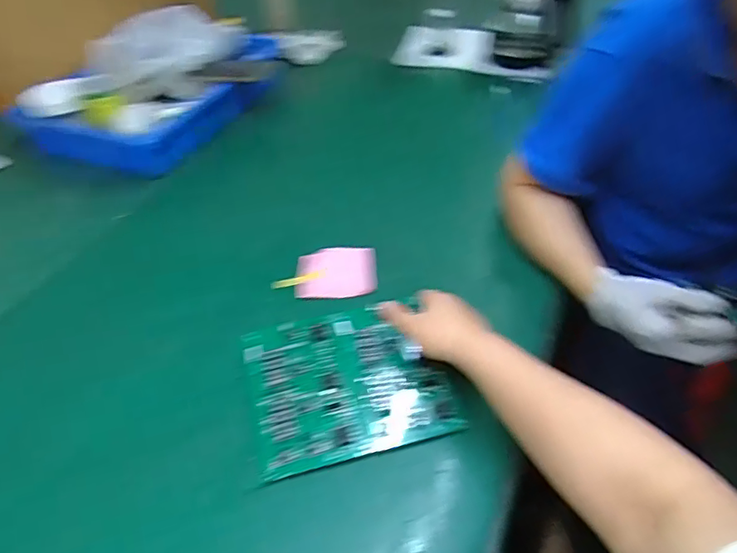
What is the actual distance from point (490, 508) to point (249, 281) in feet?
1.356

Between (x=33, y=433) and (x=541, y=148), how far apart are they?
66.8 centimetres

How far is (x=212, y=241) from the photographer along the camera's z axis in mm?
791

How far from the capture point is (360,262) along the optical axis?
28.24 inches

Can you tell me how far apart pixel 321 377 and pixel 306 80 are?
0.746 metres

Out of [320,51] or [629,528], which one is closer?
[629,528]

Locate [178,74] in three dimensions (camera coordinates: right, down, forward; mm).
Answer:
(-352, -376, 1025)

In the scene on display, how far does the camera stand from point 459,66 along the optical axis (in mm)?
1162

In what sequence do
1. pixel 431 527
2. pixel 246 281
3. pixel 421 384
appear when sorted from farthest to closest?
pixel 246 281 → pixel 421 384 → pixel 431 527

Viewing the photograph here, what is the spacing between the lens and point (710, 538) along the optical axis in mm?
309

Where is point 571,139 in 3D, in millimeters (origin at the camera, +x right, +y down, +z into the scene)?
(256, -173, 671)

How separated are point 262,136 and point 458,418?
0.692m

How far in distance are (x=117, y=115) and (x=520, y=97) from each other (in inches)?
30.06

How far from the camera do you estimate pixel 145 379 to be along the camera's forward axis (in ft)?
2.095

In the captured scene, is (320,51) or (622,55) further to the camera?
(320,51)

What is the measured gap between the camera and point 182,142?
927 mm

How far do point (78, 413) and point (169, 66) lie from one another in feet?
2.244

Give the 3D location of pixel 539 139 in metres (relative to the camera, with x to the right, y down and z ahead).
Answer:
(0.220, -0.175, 0.685)

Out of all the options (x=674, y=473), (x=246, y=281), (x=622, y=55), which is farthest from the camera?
(x=246, y=281)

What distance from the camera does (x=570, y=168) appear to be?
2.235ft

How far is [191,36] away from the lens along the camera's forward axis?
1.042 meters

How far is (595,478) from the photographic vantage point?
0.371 m

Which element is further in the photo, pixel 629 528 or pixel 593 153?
pixel 593 153
